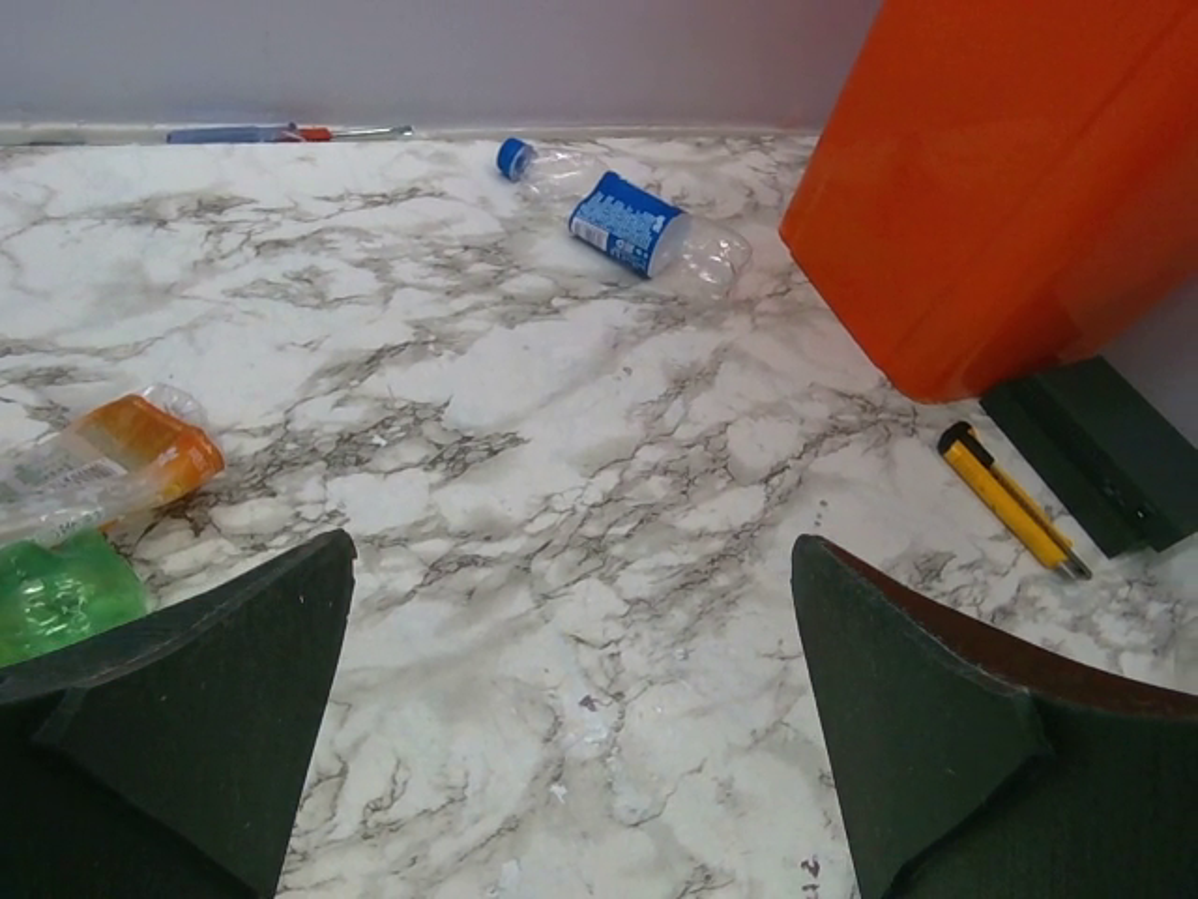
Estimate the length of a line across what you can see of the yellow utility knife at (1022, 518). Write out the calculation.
Real size ≈ 13.4 cm
Opposite edges: (948, 431), (1071, 575)
Apparent size = √((1071 − 948)² + (575 − 431)²) = 189 px
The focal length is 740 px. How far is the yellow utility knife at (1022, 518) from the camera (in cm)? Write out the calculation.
Depth = focal length × real size ÷ apparent size = 740 × 13.4 ÷ 189 = 52.5 cm
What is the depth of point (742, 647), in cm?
42.5
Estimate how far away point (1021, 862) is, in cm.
7.1
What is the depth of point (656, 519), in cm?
46.2
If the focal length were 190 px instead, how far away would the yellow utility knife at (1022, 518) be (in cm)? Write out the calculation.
Depth = focal length × real size ÷ apparent size = 190 × 13.4 ÷ 189 = 13.5 cm
